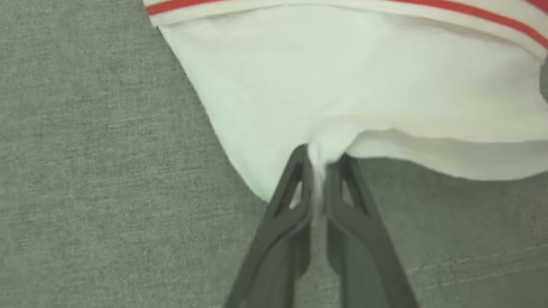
Question: Is point (397, 226) or point (240, 24) the nearer one? Use a full sentence.
Answer: Of point (397, 226) and point (240, 24), the camera is closer to point (397, 226).

Question: How far is point (162, 84) from where the picture was taken in cm? Use a full sentence.
Answer: Relative to the camera, point (162, 84) sits at a depth of 15.9 cm.

Question: How far is it from point (162, 84) over to point (91, 26) in cm? Use a full sentence.
Answer: Measured in 3D, the distance from point (162, 84) to point (91, 26) is 4.3 cm.

Question: From this vantage point, how far off is point (529, 179) in cm? Use a full sentence.
Answer: Relative to the camera, point (529, 179) sits at a depth of 14.1 cm.

Question: From this vantage point, how far off is point (91, 26) in cm? Use a full sentence.
Answer: From where the picture was taken, point (91, 26) is about 17.1 cm away.

Question: what is distance of point (448, 63) to the camera
Answer in cm. Use a full sentence.
Answer: The estimated depth of point (448, 63) from the camera is 15.0 cm.

Question: Quick sanity check: point (238, 254) more than 9 cm out from the camera? Yes or no?
Answer: Yes

